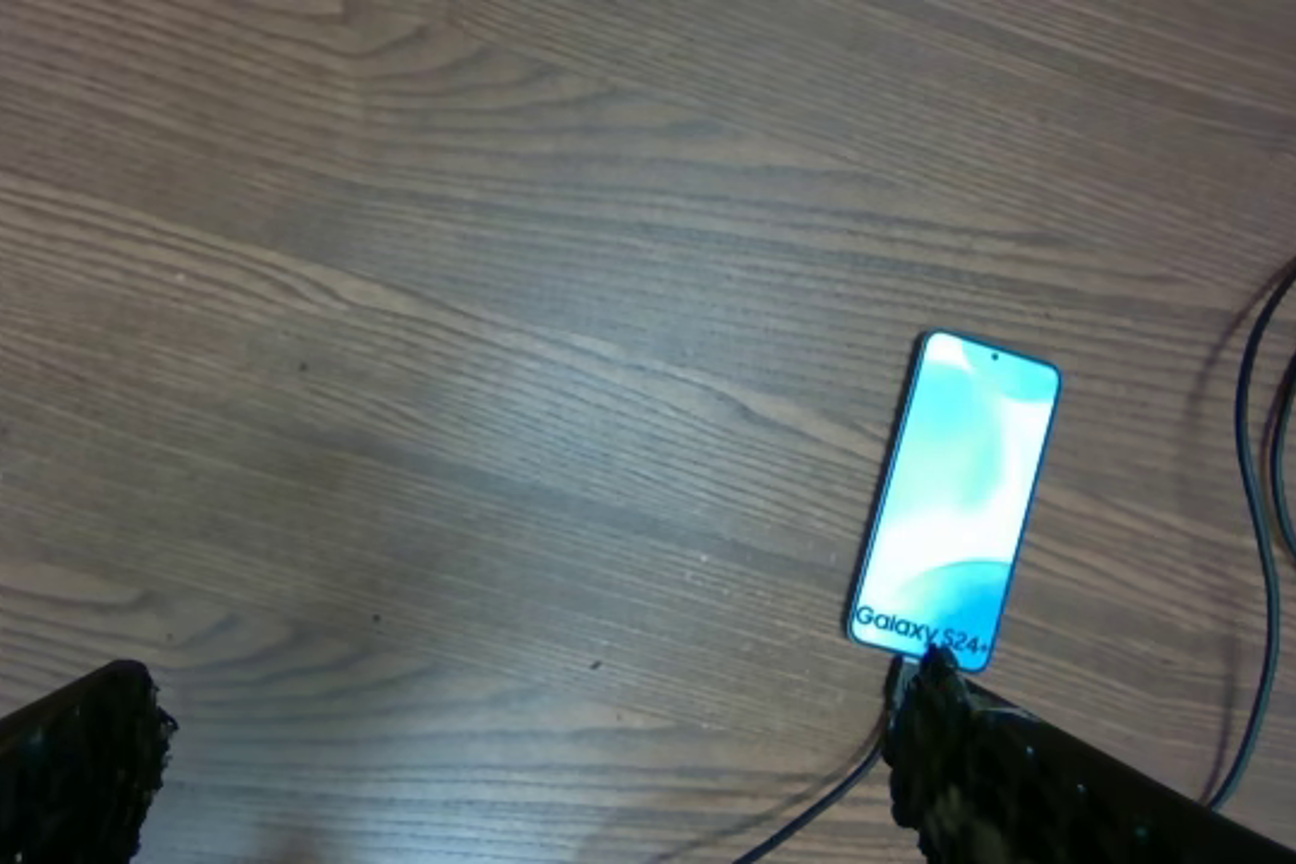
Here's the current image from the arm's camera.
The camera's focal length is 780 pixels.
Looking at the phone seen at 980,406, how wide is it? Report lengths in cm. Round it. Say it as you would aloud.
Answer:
eight centimetres
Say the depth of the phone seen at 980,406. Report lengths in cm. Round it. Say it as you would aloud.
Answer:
thirty-eight centimetres
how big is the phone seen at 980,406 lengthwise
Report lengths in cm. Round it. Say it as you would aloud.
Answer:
sixteen centimetres
